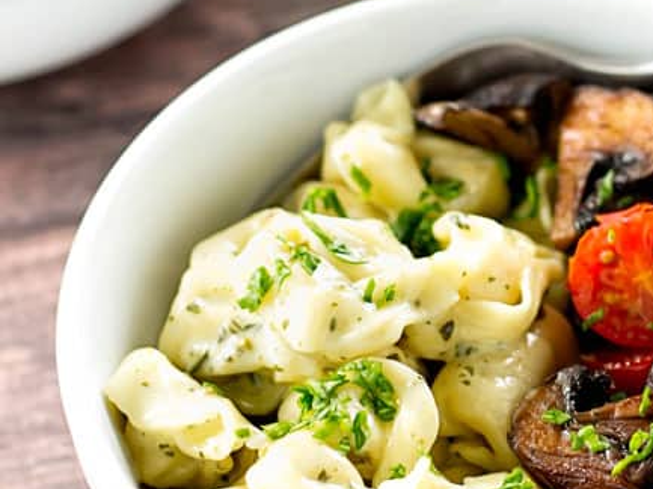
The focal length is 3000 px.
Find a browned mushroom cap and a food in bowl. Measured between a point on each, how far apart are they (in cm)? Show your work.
Browned mushroom cap: at (607, 147), depth: about 54.4 cm
Food in bowl: at (531, 378), depth: about 51.8 cm
Gap in the image plane: about 4.2 cm
Depth gap = 54.4 - 51.8 = 2.6 cm
Straight-line distance = sqrt(gap in the image plane^2 + depth gap^2) = sqrt(4.2^2 + 2.6^2) = 4.9 cm
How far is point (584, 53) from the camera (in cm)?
56.7
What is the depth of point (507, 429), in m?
0.511
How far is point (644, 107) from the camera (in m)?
0.546
